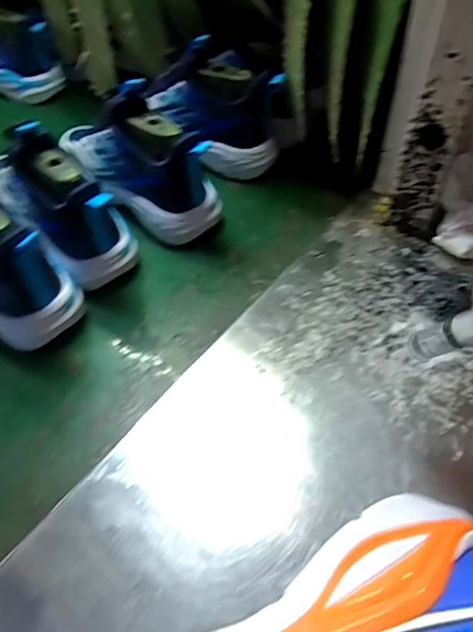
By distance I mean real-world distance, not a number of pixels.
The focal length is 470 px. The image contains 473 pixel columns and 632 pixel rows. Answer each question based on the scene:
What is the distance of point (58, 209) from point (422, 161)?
0.307m

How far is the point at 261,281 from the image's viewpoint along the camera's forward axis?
44.6cm

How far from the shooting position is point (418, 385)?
1.100 ft

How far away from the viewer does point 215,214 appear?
481mm

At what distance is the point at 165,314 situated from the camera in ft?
1.406

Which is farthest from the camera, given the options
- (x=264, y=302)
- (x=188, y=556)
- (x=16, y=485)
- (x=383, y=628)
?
(x=264, y=302)

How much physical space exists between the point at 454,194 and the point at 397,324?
0.134 meters

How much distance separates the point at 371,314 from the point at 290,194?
21.5 cm

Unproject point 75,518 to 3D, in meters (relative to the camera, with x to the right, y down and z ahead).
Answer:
(-0.099, 0.125, 0.284)

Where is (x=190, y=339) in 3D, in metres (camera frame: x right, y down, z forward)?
(-0.041, 0.020, 0.411)

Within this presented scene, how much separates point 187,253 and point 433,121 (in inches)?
9.66

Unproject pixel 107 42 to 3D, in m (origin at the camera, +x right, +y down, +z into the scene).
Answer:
(-0.156, -0.330, 0.567)

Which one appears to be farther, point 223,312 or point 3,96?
point 3,96

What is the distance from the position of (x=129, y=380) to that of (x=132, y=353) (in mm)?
28

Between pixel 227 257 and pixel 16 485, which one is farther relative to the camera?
pixel 227 257

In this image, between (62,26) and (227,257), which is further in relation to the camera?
(62,26)

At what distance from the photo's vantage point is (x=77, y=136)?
1.788 feet

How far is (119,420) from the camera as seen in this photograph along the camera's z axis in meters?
0.358

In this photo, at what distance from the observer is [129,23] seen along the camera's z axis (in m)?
0.540

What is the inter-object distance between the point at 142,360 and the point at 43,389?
83mm

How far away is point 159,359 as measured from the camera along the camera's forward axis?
393 mm

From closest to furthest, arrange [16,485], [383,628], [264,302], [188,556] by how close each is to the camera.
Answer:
[383,628] → [188,556] → [16,485] → [264,302]

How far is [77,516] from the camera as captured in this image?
285 millimetres
